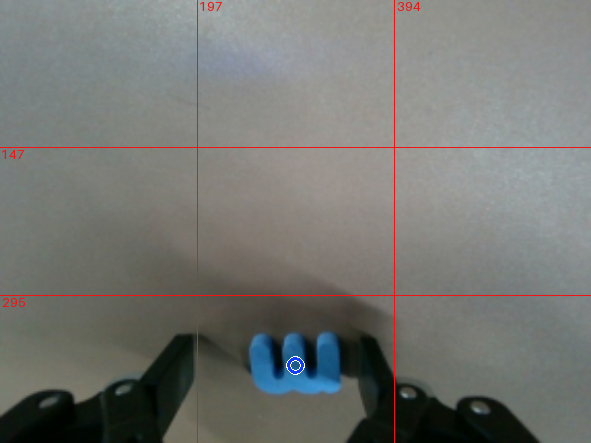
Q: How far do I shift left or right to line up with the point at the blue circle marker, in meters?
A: My estimate is 0.009 metres to the right.
